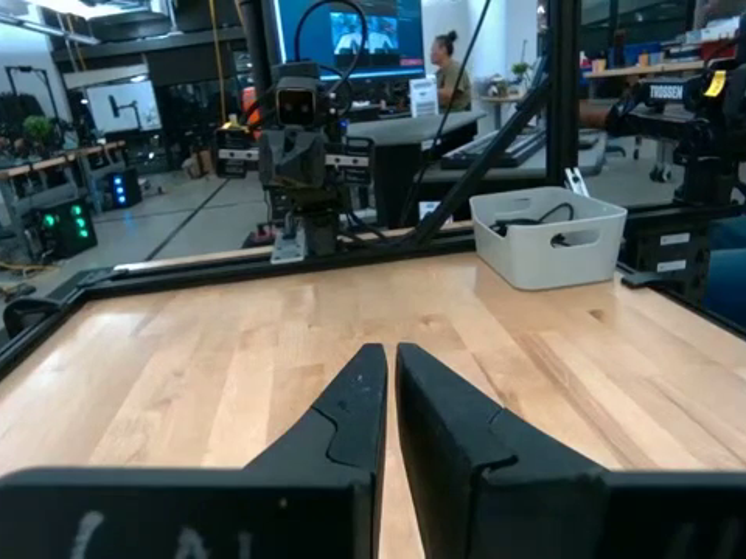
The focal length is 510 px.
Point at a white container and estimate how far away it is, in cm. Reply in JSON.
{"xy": [529, 255], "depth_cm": 58.0}
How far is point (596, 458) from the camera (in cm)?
32.7
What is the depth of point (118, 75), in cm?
492.4
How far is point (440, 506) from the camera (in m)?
0.07
